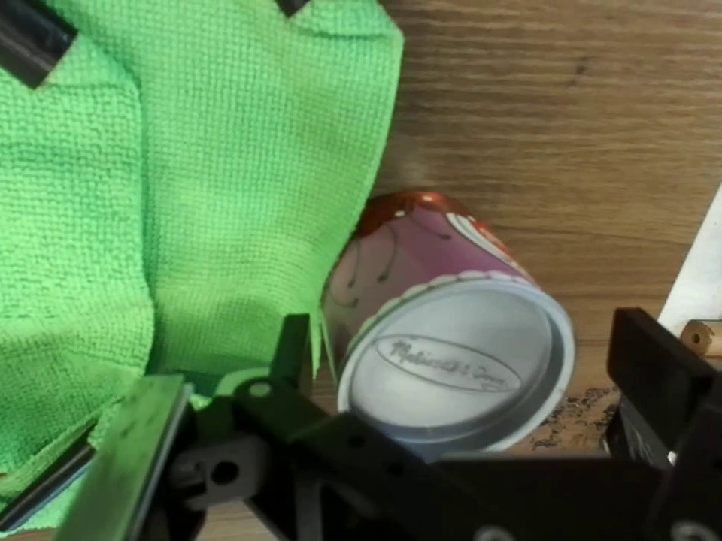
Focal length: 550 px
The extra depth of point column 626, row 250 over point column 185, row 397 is 10 cm.
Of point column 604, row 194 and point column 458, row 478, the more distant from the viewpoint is point column 604, row 194.
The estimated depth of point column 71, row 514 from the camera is 8 cm.
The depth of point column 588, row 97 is 17 cm.
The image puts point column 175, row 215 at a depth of 17 cm.
